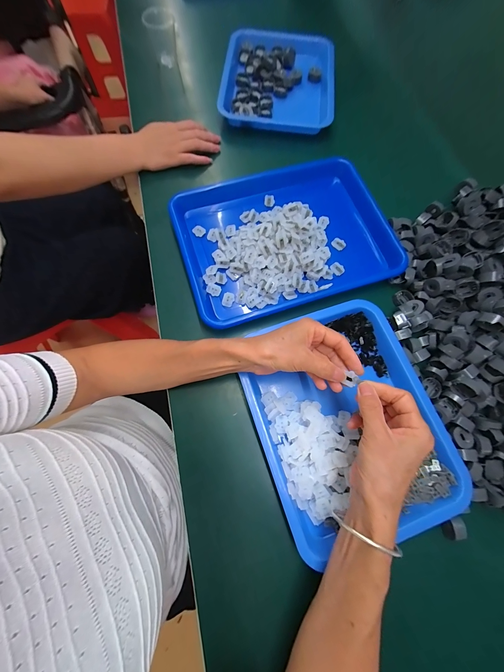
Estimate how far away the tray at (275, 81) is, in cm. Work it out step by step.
Endpoints: (219, 86), (335, 86)
True size ≈ 23.8 cm
Size in pixels = 335 − 219 = 116 px
Focal length ≈ 250 px
Depth = focal length × true size / size in pixels = 250 × 23.8 / 116 = 51.3 cm
